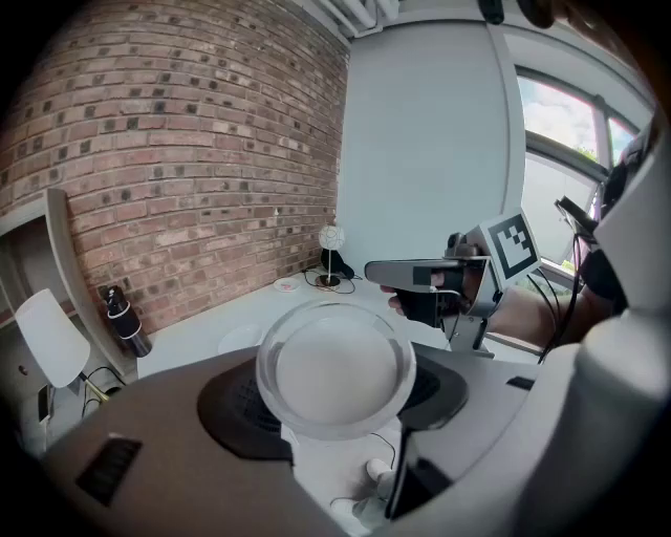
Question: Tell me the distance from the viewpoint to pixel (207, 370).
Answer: 2.4 in

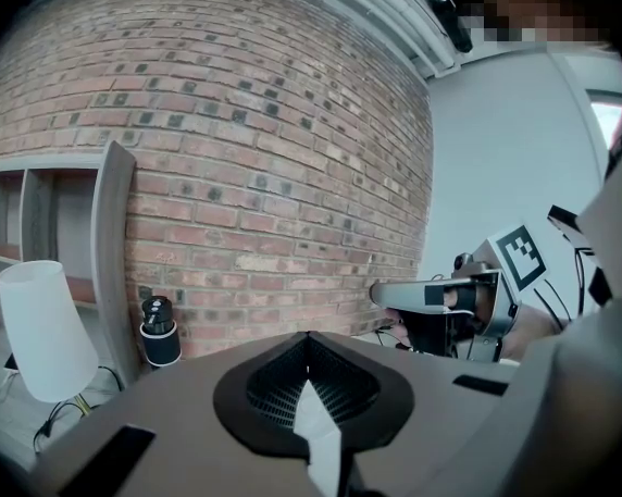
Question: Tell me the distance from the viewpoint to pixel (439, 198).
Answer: 35.0 in

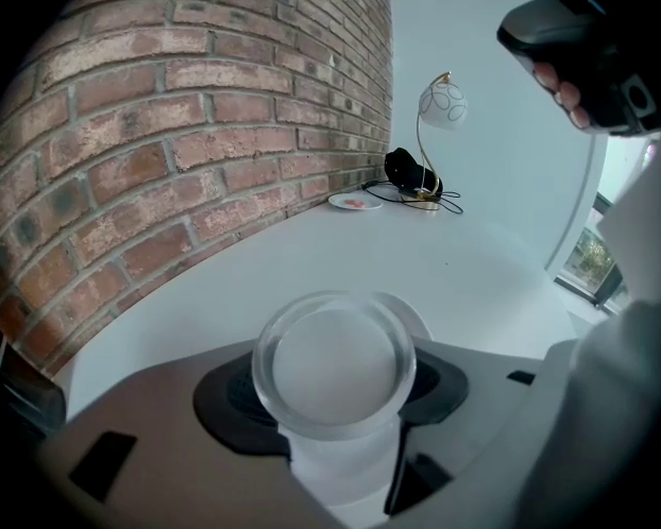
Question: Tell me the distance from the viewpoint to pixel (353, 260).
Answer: 9.1 in

